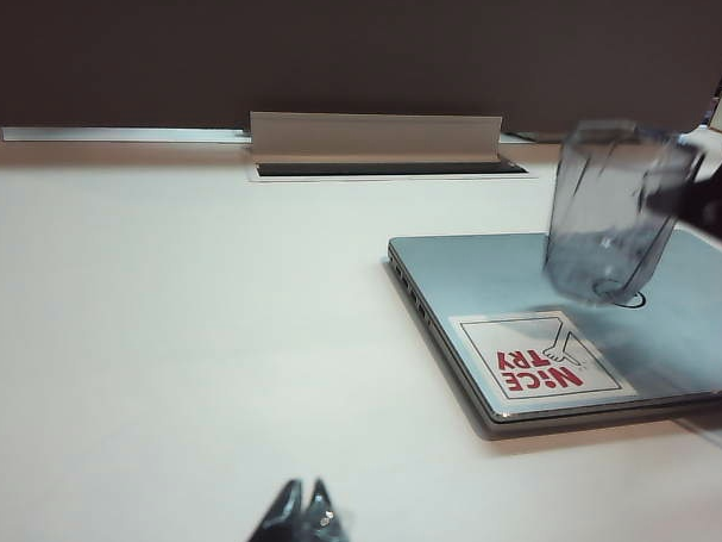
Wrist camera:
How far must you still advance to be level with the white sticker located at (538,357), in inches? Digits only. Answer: 8.9
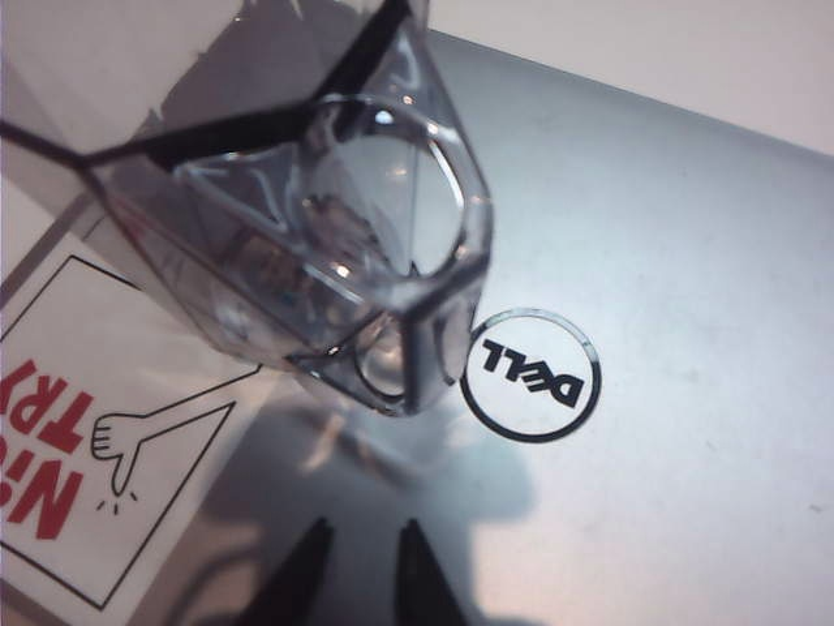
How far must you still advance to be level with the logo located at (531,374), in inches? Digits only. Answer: 2.9
